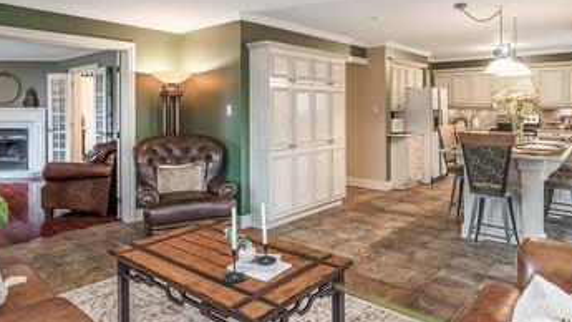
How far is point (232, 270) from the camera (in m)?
1.984
